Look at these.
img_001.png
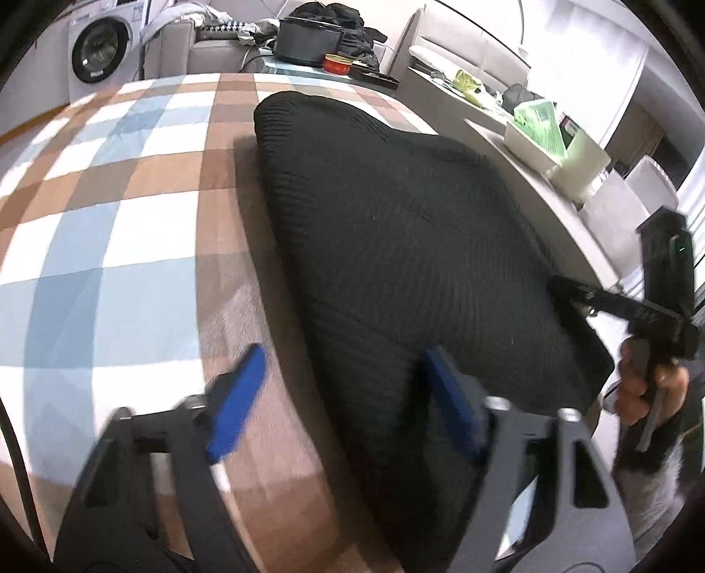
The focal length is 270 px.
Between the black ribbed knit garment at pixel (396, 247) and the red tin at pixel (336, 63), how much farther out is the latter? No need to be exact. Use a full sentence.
The depth gap between the black ribbed knit garment at pixel (396, 247) and the farther red tin at pixel (336, 63) is 77 cm.
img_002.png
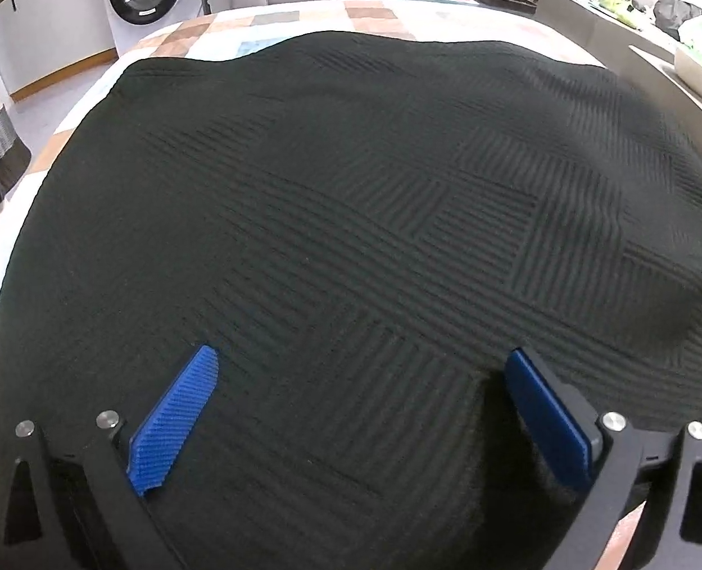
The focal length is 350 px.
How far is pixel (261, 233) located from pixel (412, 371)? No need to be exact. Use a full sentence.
The straight-line distance between pixel (261, 233) and pixel (412, 371) is 9 cm.
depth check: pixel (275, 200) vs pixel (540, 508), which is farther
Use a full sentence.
For pixel (275, 200) versus pixel (540, 508), the deeper object is pixel (275, 200).
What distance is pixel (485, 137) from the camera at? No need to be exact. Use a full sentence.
The camera sees pixel (485, 137) at a depth of 21 cm.
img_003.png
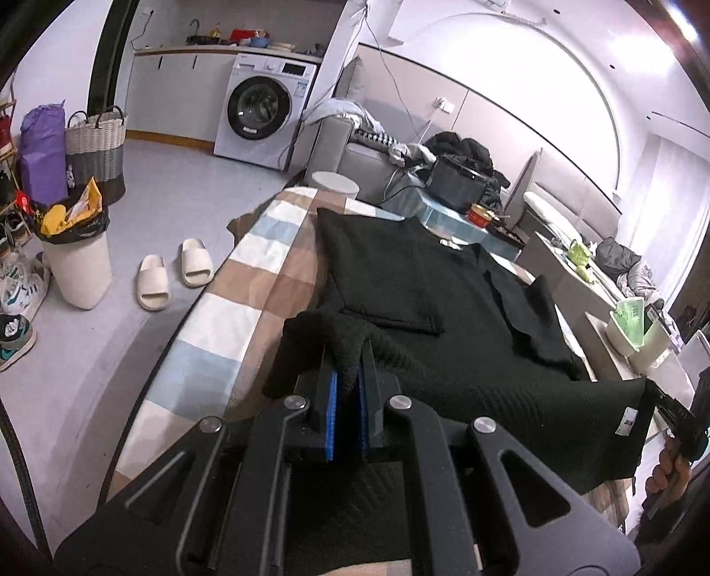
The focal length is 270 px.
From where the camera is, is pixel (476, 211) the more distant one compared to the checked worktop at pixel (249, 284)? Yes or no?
yes
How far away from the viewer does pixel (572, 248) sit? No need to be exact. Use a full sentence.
The z-distance from the camera to pixel (572, 248) is 104 cm.
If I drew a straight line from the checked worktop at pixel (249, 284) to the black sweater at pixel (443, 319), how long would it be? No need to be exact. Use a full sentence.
The distance of the checked worktop at pixel (249, 284) from the black sweater at pixel (443, 319) is about 27 cm.
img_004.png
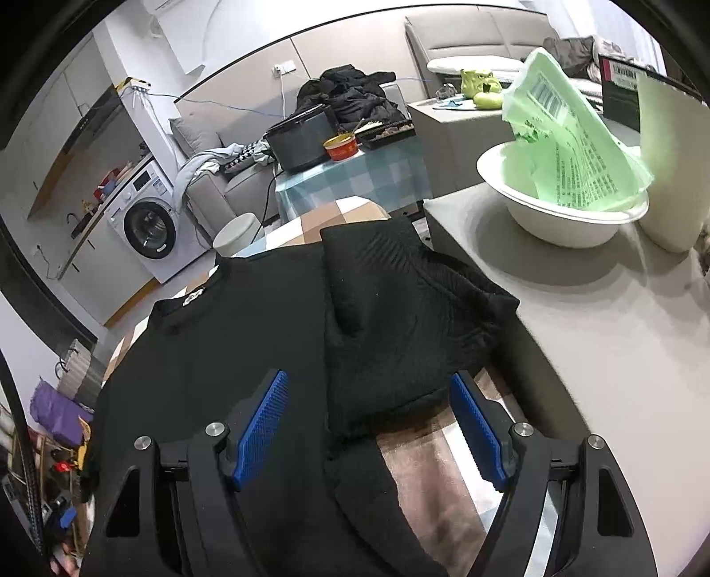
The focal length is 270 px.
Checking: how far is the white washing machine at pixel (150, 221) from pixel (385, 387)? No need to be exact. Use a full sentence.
distance from the white washing machine at pixel (150, 221) to pixel (385, 387) is roughly 239 cm
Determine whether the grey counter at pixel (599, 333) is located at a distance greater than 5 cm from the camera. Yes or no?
yes
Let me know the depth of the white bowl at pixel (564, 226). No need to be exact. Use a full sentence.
The distance between the lens and the white bowl at pixel (564, 226) is 14 cm.
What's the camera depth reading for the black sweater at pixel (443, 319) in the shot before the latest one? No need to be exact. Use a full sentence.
The camera sees the black sweater at pixel (443, 319) in the shot before the latest one at a depth of 38 cm.
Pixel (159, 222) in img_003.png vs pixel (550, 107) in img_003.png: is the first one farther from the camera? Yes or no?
no
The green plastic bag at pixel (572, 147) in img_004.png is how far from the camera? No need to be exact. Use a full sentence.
The green plastic bag at pixel (572, 147) in img_004.png appears at a camera distance of 12 cm.
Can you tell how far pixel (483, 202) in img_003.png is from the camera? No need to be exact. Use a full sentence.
Looking through the camera, pixel (483, 202) in img_003.png is about 164 cm away.
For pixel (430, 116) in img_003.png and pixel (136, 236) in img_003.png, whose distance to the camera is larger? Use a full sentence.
From the camera's viewpoint, the farther of pixel (430, 116) in img_003.png and pixel (136, 236) in img_003.png is pixel (430, 116) in img_003.png.
